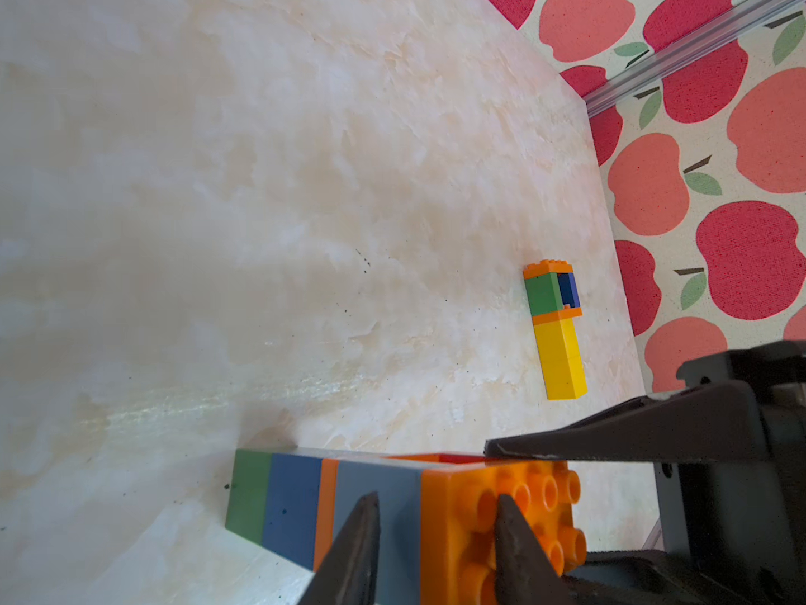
**Question:** Say left or right: where is the gripper relative to the green brick at (247,506) in the picture?
**Answer:** right

**Question:** Locate the orange brick at (459,490) first; is the green brick at (247,506) on its left or right side in the image?
**Answer:** left

**Question:** In this wrist-camera image, is the green brick at (247,506) closer to the camera than the orange brick at (459,490) or farther from it?
**Answer:** farther

